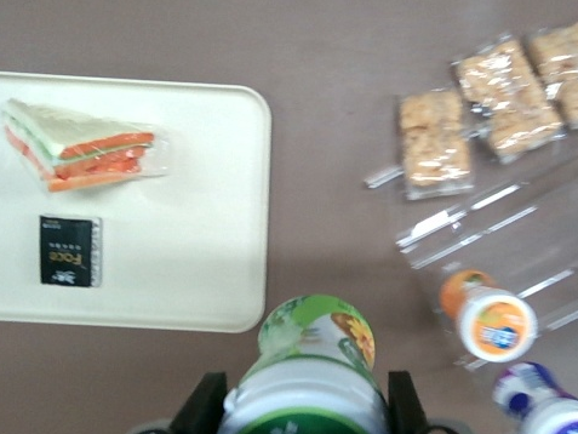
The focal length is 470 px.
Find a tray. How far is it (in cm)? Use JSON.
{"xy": [189, 263], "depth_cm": 51.6}
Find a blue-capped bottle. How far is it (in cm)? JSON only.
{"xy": [559, 423], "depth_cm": 30.3}
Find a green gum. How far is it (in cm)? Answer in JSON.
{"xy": [305, 423], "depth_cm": 12.6}
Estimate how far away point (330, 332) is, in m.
0.17
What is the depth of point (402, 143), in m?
0.50
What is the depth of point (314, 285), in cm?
52.5
